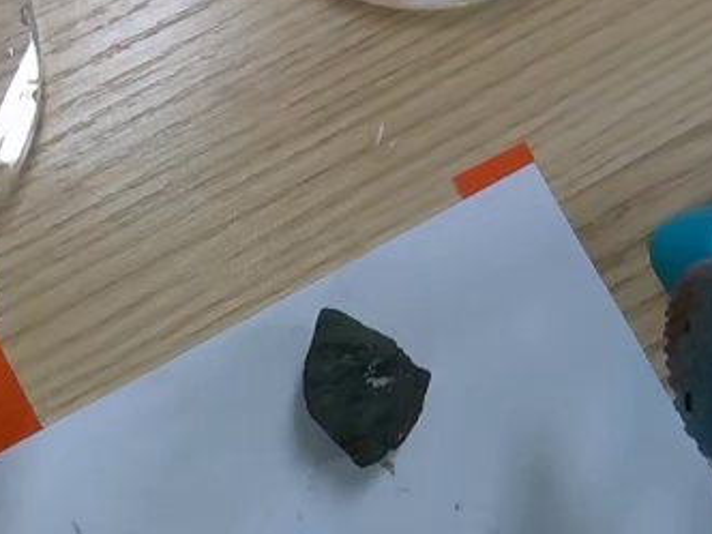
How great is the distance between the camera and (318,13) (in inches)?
7.20

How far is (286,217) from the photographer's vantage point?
17.3 cm

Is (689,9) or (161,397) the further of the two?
(689,9)

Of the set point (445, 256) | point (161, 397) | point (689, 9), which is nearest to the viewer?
point (161, 397)

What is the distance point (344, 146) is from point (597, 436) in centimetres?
8.0

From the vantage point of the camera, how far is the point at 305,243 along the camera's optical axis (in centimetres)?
17.3

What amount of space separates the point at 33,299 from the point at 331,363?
0.192ft

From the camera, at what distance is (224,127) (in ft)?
0.57

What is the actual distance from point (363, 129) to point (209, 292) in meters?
0.05

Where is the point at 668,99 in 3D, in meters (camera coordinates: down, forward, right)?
(-0.038, 0.202, 0.070)

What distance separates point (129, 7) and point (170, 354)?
7.3 centimetres

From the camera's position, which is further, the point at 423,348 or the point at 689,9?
the point at 689,9

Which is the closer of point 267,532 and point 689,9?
point 267,532

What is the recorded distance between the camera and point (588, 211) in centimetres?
19.1

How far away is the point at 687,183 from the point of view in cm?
20.0

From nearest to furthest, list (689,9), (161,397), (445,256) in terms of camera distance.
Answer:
(161,397) < (445,256) < (689,9)

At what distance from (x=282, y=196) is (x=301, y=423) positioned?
46 millimetres

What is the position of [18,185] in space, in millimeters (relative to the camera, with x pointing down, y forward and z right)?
(-16, 159, -66)

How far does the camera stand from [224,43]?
0.577ft

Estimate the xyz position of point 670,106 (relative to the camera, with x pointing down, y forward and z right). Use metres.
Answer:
(-0.036, 0.202, 0.070)

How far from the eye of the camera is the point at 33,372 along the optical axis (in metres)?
0.15

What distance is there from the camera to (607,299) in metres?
0.19

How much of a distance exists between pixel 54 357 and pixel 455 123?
0.10 metres
